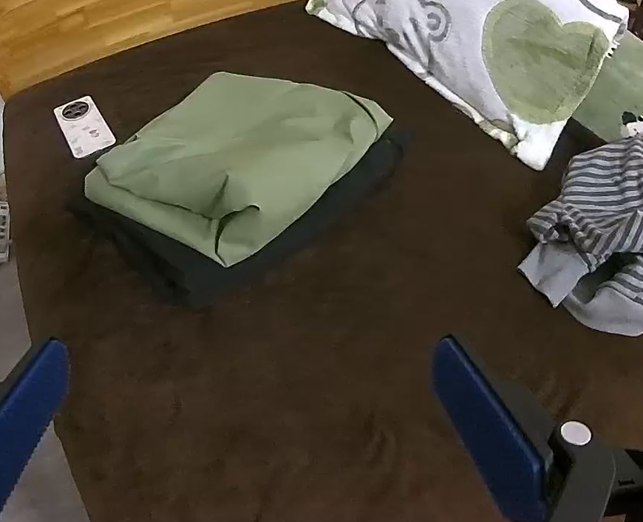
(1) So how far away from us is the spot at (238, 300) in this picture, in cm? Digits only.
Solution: 55.4
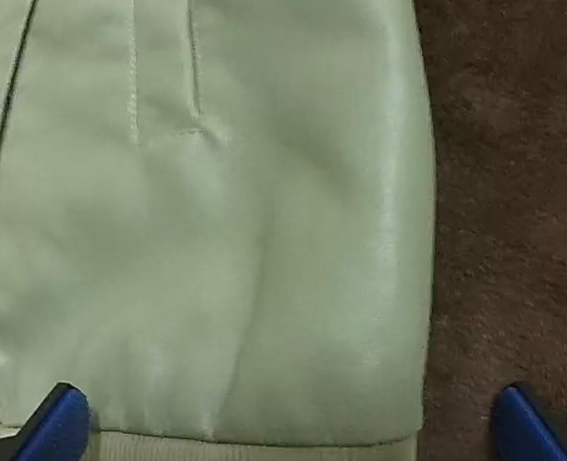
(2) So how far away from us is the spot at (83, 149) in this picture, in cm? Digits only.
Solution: 15.2
